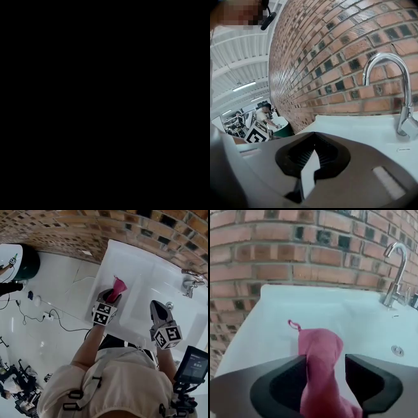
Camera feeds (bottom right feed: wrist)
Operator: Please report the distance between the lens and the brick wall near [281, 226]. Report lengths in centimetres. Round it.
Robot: 22 centimetres
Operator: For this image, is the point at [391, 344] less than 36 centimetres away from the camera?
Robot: yes
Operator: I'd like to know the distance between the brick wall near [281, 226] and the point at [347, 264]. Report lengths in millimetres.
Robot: 254 millimetres
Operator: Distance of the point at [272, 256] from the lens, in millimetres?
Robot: 263 millimetres
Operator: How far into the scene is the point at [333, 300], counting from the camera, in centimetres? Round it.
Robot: 35 centimetres
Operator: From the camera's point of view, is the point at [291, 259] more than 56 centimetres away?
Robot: no
